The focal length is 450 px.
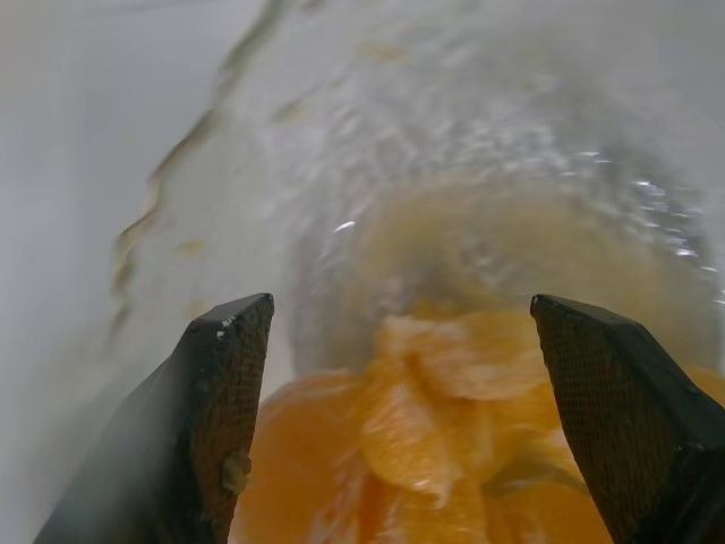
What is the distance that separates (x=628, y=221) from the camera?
0.480ft

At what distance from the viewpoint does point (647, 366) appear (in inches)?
2.65

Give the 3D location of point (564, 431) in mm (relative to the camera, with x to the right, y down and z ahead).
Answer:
(41, 32, 89)

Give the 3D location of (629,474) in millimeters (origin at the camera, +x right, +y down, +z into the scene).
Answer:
(41, 31, 68)

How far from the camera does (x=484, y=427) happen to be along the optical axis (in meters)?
0.110

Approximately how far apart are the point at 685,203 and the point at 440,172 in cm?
8.1

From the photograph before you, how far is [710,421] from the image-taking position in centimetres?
5.9

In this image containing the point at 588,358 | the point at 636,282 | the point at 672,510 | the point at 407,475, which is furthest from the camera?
the point at 636,282

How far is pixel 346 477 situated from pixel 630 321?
0.069 m

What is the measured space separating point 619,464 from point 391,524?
5.2 centimetres

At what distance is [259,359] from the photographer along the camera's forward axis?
0.093 metres

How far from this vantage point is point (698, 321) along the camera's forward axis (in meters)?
0.138

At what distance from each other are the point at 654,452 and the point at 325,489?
0.068m

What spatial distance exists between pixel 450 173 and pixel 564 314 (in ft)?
0.266

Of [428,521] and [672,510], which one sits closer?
[672,510]

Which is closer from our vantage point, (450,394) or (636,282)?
(450,394)

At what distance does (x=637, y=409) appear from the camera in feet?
0.219

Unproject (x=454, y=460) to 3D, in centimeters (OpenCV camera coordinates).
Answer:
(2.2, 4.5, 10.6)

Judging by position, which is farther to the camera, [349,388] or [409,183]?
[409,183]

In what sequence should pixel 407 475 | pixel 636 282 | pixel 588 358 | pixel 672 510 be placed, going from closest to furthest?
pixel 672 510 → pixel 588 358 → pixel 407 475 → pixel 636 282

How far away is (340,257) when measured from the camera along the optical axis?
16.0cm

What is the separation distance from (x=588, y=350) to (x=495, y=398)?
3.7 cm

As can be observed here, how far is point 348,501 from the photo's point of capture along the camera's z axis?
0.329 feet
